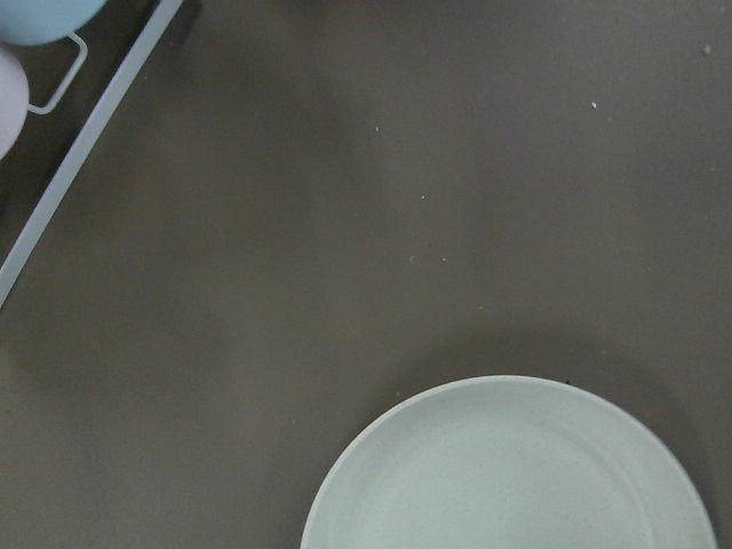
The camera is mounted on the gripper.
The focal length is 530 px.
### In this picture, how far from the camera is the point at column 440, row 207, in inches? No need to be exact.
11 in

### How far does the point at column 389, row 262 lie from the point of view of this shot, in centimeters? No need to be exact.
28 cm

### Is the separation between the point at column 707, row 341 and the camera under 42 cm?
yes

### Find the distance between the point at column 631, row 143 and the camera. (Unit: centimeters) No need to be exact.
29 cm

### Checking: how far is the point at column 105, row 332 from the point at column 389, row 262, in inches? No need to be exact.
6 in

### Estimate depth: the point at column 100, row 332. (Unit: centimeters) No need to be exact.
28 cm

